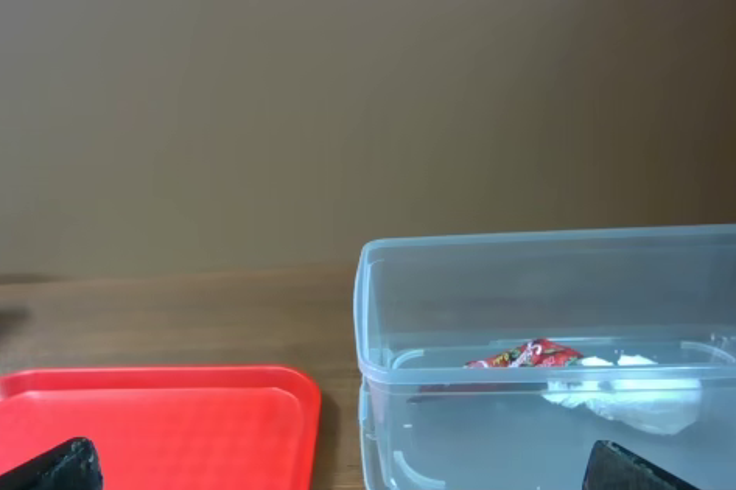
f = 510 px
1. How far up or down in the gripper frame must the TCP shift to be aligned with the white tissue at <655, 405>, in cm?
down by 13.6
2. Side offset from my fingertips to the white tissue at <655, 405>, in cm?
right by 20.0
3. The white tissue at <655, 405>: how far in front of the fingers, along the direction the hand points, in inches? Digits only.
7.4
